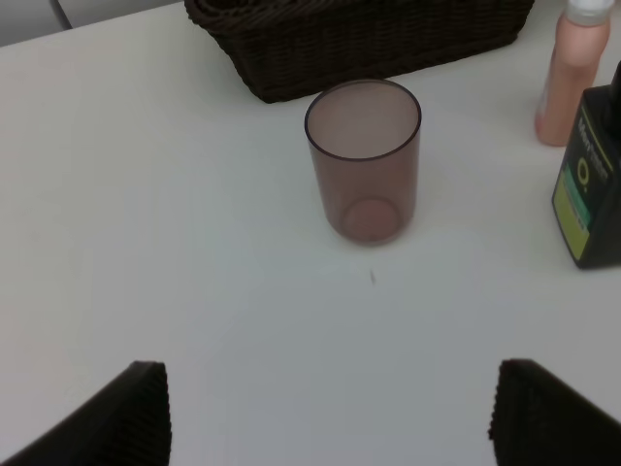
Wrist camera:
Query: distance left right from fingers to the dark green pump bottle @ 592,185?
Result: Looks like 14.8 cm to the right.
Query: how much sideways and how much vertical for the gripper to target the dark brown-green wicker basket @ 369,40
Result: Move 4.0 cm to the right and 3.7 cm up to align with the dark brown-green wicker basket.
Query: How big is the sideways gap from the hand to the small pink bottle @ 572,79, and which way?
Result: Close to 16.4 cm to the right.
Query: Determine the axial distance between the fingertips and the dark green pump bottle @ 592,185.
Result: About 20.4 cm, forward only.
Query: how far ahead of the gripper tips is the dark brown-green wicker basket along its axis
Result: It's 37.2 cm.
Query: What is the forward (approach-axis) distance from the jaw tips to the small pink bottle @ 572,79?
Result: Around 28.8 cm forward.
